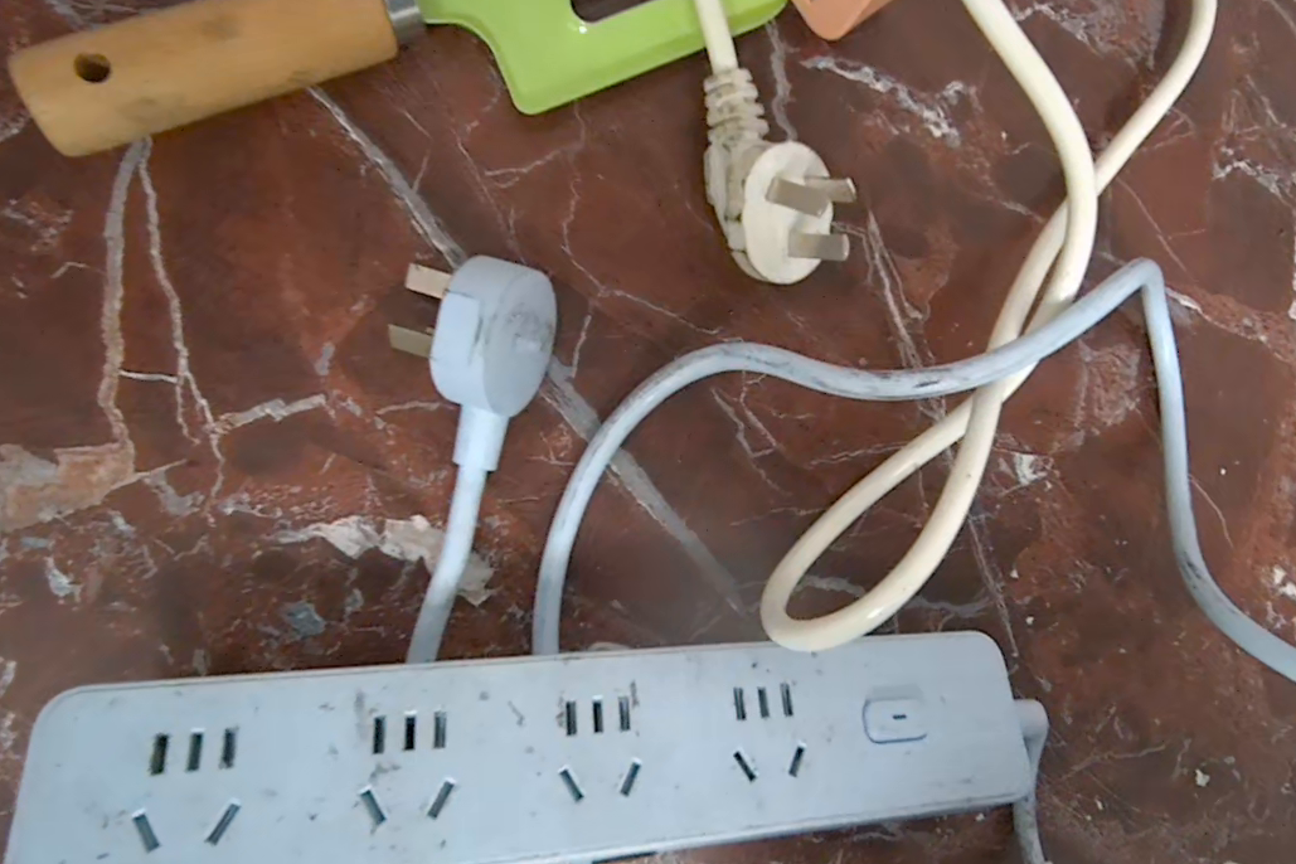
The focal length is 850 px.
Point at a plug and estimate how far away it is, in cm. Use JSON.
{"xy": [496, 320], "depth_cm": 20.3}
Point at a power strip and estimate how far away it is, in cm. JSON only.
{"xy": [320, 781], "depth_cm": 18.1}
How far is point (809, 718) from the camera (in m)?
0.219
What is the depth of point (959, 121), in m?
0.270
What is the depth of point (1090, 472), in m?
0.283
